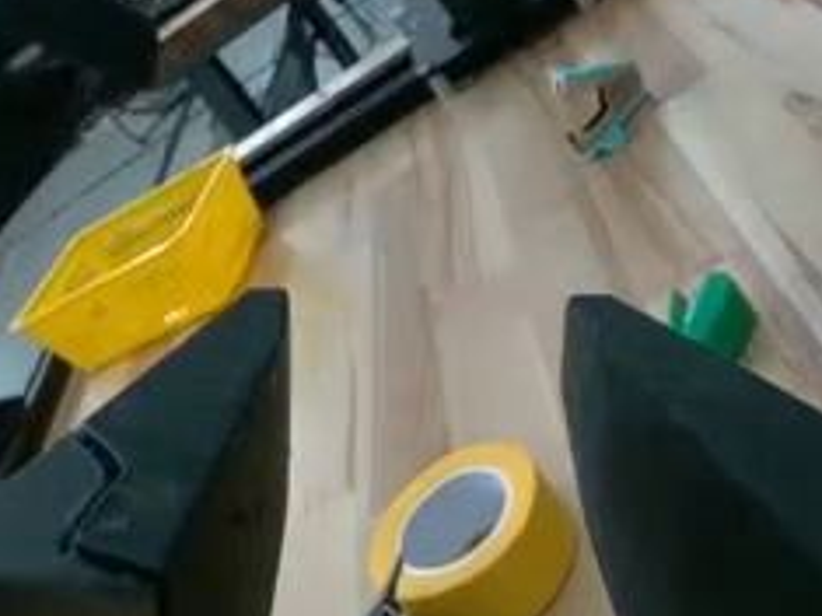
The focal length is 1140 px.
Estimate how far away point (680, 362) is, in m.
0.088
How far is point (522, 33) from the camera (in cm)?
73.8
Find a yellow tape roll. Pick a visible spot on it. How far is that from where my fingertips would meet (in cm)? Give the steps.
Where the fingertips would meet: pixel (446, 367), depth ≈ 11.0 cm
Yellow tape roll: pixel (477, 523), depth ≈ 35.0 cm
Forward = object depth − fingertip depth = 35.0 − 11.0 = 24.0 cm
Right of the fingertips ≈ 3.2 cm
Down from the fingertips ≈ 9.0 cm
Straight-line distance = √(forward² + right² + down²) = √(24.0² + 3.2² + 9.0²) = 25.8 cm
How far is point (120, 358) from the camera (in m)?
0.719
